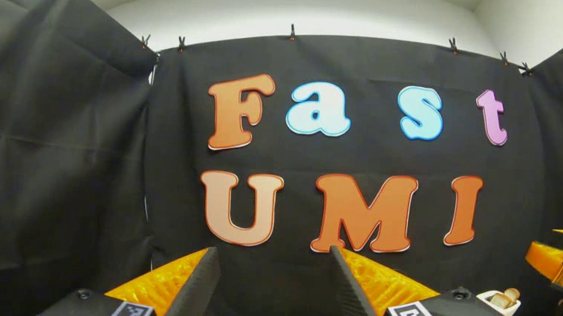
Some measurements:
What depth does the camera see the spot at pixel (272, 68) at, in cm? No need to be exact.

94 cm

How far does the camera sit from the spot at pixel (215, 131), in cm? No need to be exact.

92 cm

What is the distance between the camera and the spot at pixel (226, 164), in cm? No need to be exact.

90 cm

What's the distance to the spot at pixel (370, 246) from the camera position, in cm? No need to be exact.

74 cm

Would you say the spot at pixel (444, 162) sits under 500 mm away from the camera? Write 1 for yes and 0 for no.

0

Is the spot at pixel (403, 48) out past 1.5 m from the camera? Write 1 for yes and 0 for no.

0

